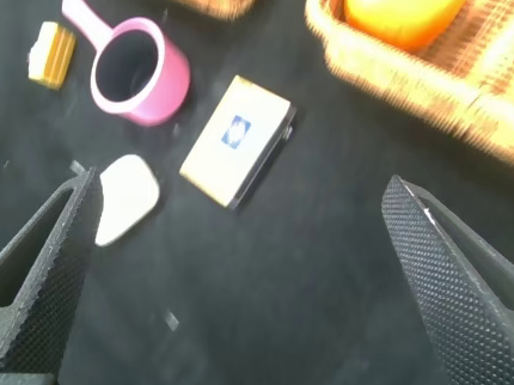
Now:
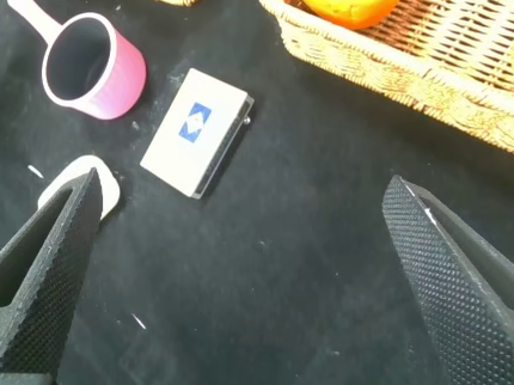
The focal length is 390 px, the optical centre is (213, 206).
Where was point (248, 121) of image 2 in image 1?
[289, 132]
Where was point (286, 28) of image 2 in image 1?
[332, 43]
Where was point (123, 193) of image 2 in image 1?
[162, 195]
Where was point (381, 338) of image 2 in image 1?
[411, 355]
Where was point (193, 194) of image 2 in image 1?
[230, 200]
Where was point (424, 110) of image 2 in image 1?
[469, 132]
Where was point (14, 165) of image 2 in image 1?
[59, 162]
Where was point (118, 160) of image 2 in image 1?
[160, 163]
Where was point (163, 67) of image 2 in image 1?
[207, 74]
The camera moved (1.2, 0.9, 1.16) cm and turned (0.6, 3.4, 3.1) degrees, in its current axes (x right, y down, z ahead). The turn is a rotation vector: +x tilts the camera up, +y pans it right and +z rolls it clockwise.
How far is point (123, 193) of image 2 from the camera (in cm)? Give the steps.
Same point in image 1: (162, 195)
Lens distortion: small
Without the rotation = (162, 195) rotated by (-0.6, -3.4, -3.1) degrees = (138, 202)
Disparity in x = 138 - 123 = 15 px
Pixels from centre = 138 - 213 = -75 px
Depth = (focal length · move right - pixels from centre · move ahead) / disparity = (390 · 1.2 - (-75) · 1.16) / 15 = (468 - (-87)) / 15 = 555 / 15 = 37.0 cm
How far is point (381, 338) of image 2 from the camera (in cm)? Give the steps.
Same point in image 1: (411, 355)
Lens distortion: small
Without the rotation = (411, 355) rotated by (-0.6, -3.4, -3.1) degrees = (391, 345)
Disparity in x = 391 - 381 = 10 px
Pixels from centre = 391 - 213 = 178 px
Depth = (focal length · move right - pixels from centre · move ahead) / disparity = (390 · 1.2 - 178 · 1.16) / 10 = (468 - 206.48) / 10 = 261.52 / 10 = 26.2 cm
